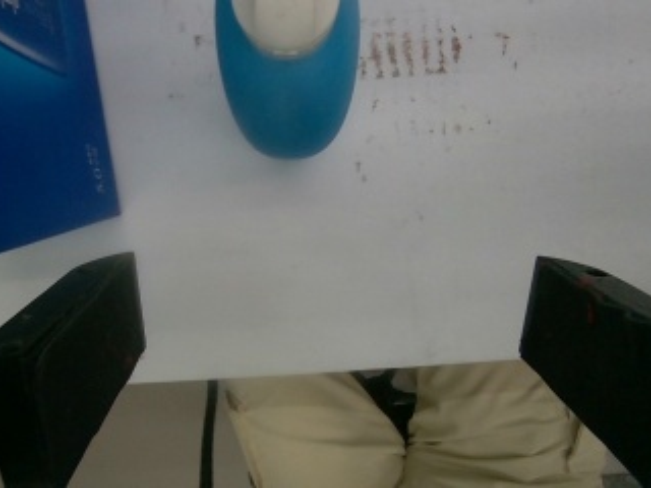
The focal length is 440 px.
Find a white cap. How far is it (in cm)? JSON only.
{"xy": [285, 25], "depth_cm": 13.3}
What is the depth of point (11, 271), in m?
0.35
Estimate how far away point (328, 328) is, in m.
0.36
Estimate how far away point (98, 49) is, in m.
0.31
